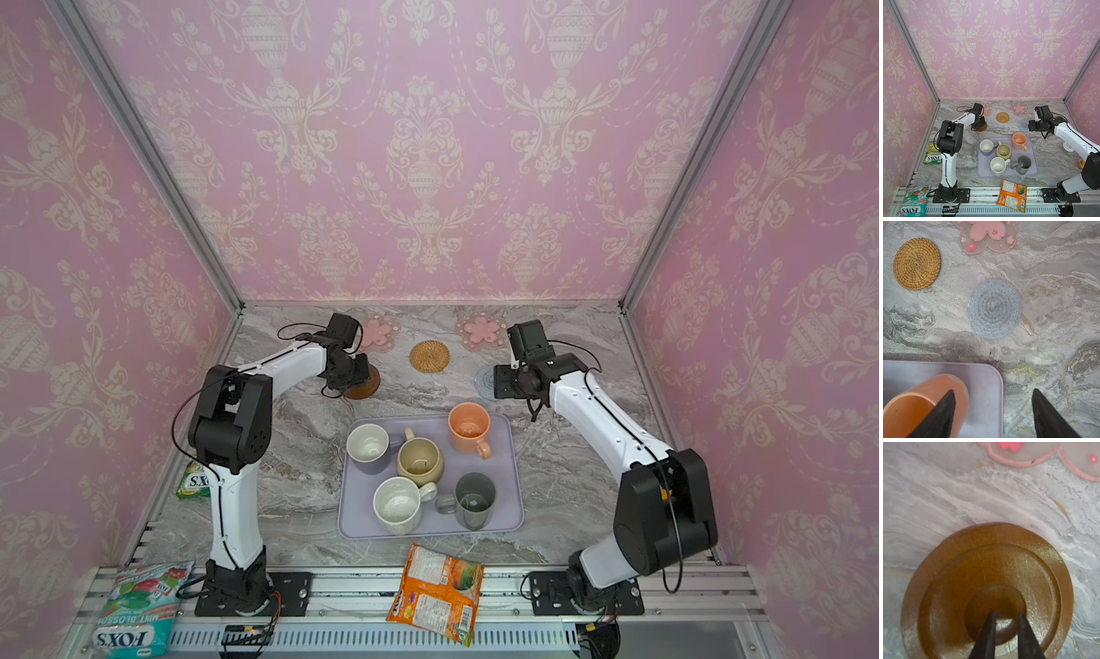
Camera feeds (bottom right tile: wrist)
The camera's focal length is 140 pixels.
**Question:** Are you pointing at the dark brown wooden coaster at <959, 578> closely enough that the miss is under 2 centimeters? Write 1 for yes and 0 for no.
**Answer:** 0

